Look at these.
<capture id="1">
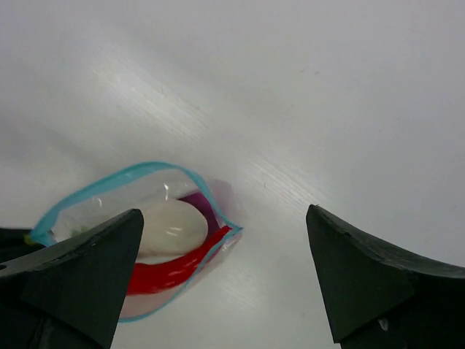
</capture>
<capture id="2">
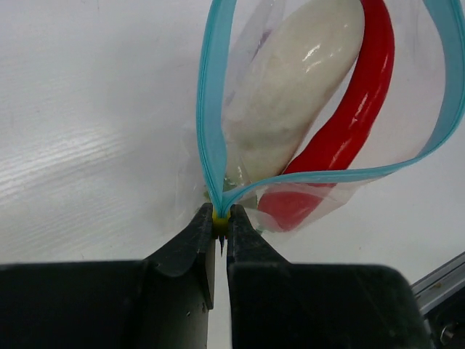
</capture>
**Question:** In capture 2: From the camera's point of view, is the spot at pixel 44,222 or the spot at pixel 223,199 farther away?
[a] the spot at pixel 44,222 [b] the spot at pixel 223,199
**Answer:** a

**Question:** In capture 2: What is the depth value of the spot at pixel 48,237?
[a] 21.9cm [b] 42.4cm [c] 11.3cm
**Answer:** a

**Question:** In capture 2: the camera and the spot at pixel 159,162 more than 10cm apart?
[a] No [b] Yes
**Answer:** b

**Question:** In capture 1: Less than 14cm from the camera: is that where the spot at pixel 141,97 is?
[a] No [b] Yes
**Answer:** a

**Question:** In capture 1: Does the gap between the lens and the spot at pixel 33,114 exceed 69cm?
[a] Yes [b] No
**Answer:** b

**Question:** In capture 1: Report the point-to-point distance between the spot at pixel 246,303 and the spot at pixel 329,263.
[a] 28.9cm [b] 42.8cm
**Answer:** a

